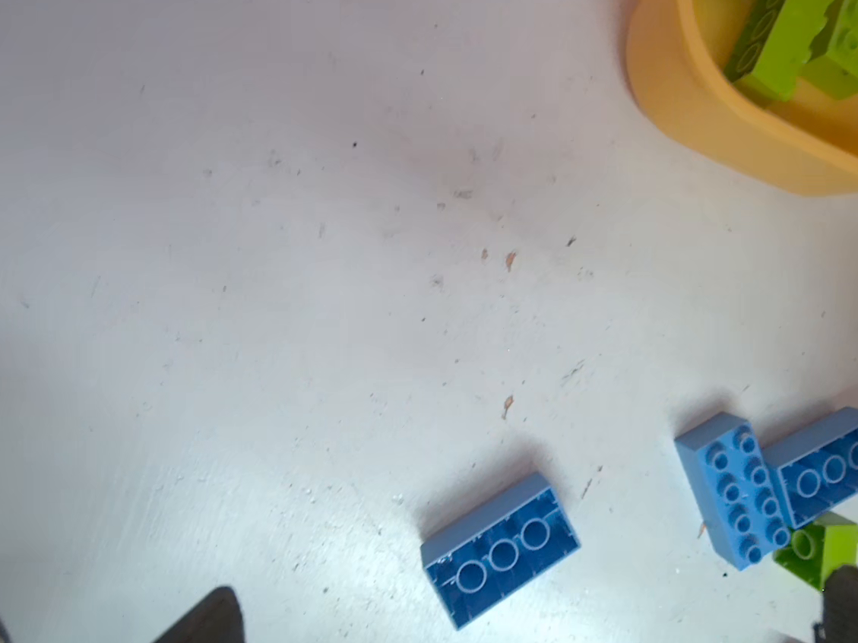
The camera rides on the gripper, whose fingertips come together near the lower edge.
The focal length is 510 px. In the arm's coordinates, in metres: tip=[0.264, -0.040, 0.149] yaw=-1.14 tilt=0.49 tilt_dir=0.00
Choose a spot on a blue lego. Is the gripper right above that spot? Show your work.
Blue lego: at (741, 503)
Going straight down, the gripper lands at: (416, 443)
Gap right in the picture ~ 0.154 m
Gap up in the picture ~ -0.031 m
Picture right, in the arm's axes = (cos(yaw), sin(yaw)) = (cos(-1.14), sin(-1.14)) = (0.418, -0.909)
Picture up, in the arm's axes = (-sin(yaw), cos(yaw)) = (0.909, 0.418)
Move = gap right * picture right + gap up * picture up = 0.154 * (0.418, -0.909) + (-0.031) * (0.909, 0.418) = (0.036, -0.153) m
New position = tip + move = (0.264, -0.040) + (0.036, -0.153) = (0.300, -0.193) m
Length of the move = sqrt(0.036**2 + (-0.153)**2) = 0.157 m
Lined up (within 0.02 m)? 0.157 >= 0.02, so no
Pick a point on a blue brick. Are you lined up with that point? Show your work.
Blue brick: at (513, 538)
Going straight down, the gripper lands at: (416, 443)
Gap right in the picture ~ 0.041 m
Gap up in the picture ~ -0.038 m
Picture right, in the arm's axes = (cos(yaw), sin(yaw)) = (cos(-1.14), sin(-1.14)) = (0.418, -0.909)
Picture up, in the arm's axes = (-sin(yaw), cos(yaw)) = (0.909, 0.418)
Move = gap right * picture right + gap up * picture up = 0.041 * (0.418, -0.909) + (-0.038) * (0.909, 0.418) = (-0.017, -0.053) m
New position = tip + move = (0.264, -0.040) + (-0.017, -0.053) = (0.247, -0.093) m
Length of the move = sqrt((-0.017)**2 + (-0.053)**2) = 0.056 m
Lined up (within 0.02 m)? 0.056 >= 0.02, so no
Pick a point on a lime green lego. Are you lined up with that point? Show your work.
Lime green lego: at (847, 50)
Going straight down, the gripper lands at: (416, 443)
Gap right in the picture ~ 0.198 m
Gap up in the picture ~ 0.171 m
Picture right, in the arm's axes = (cos(yaw), sin(yaw)) = (cos(-1.14), sin(-1.14)) = (0.418, -0.909)
Picture up, in the arm's axes = (-sin(yaw), cos(yaw)) = (0.909, 0.418)
Move = gap right * picture right + gap up * picture up = 0.198 * (0.418, -0.909) + 0.171 * (0.909, 0.418) = (0.238, -0.109) m
New position = tip + move = (0.264, -0.040) + (0.238, -0.109) = (0.502, -0.149) m
Length of the move = sqrt(0.238**2 + (-0.109)**2) = 0.262 m
Lined up (within 0.02 m)? 0.262 >= 0.02, so no
